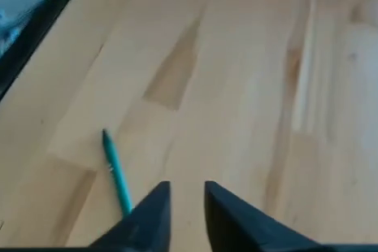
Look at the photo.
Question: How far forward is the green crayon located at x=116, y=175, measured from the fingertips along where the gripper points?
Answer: 2.8in.

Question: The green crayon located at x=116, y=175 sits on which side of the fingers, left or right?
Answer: Left.

